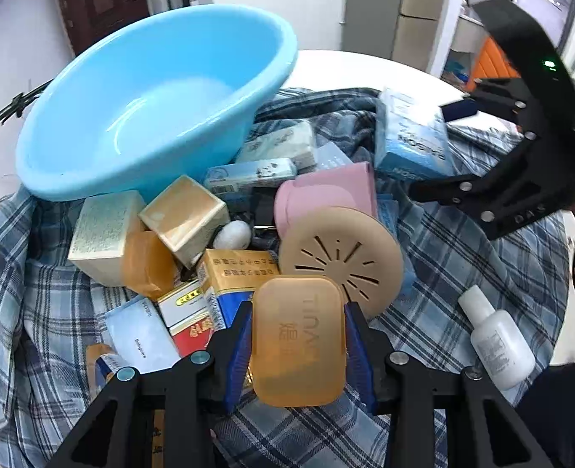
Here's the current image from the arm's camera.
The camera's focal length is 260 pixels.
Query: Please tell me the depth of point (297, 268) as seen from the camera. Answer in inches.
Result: Around 6.4 inches.
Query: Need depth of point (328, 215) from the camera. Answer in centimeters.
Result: Around 14.8 centimeters.
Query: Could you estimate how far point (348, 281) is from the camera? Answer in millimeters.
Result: Around 154 millimeters.
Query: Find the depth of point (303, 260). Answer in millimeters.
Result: Around 160 millimeters.
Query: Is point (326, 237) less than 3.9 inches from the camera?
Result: No.
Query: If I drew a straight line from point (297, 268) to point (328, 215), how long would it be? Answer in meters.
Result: Around 0.040 meters.
